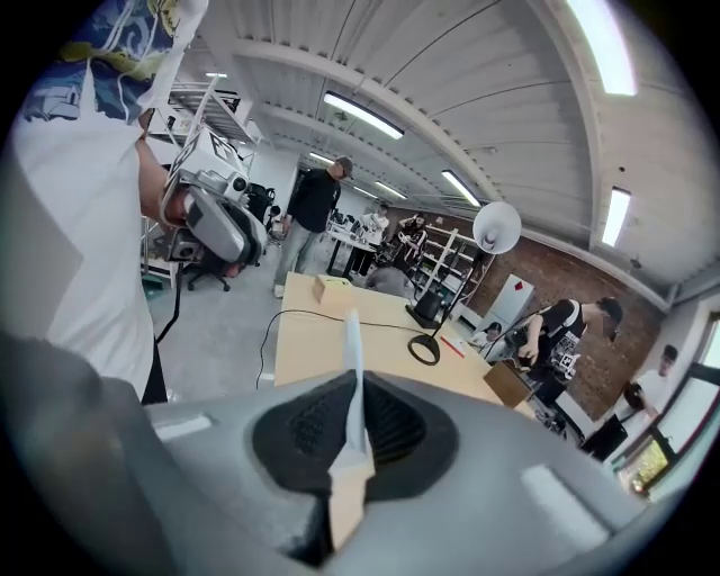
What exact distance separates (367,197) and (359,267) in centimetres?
278.9

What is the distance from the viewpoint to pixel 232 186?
0.516 ft

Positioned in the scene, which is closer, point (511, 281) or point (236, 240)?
point (236, 240)

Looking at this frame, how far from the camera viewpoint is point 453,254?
4.000 m

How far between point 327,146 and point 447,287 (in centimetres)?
494.0

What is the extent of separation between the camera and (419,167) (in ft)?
11.123

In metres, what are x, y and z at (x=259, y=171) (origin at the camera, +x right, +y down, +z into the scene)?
(-3.144, -3.554, 4.205)

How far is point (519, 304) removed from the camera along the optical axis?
2.435 metres

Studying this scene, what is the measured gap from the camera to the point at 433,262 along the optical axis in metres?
4.541

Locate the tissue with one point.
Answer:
(351, 349)

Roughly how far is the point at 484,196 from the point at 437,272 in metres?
2.213

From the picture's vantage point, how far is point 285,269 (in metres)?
1.929

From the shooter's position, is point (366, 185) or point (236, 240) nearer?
point (236, 240)

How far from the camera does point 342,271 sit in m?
3.566

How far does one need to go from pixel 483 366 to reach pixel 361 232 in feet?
9.859

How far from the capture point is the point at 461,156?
2097 millimetres

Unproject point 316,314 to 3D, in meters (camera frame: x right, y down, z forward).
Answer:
(-0.163, 0.104, 0.610)
